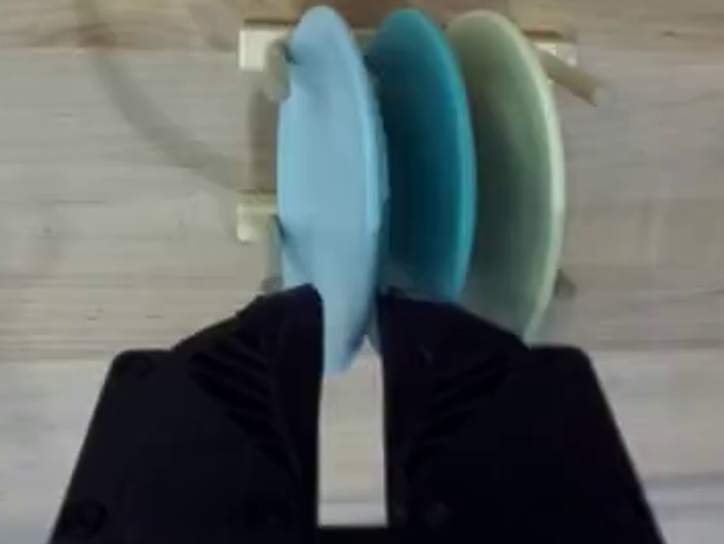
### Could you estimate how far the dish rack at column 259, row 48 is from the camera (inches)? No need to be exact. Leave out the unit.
11

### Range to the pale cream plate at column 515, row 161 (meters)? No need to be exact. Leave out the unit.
0.22

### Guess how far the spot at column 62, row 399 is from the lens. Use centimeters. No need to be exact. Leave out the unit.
34

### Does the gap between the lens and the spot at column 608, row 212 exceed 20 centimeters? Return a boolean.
true

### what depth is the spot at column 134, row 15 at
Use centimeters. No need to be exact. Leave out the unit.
27

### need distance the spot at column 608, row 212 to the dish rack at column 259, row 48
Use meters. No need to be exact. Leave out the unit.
0.17

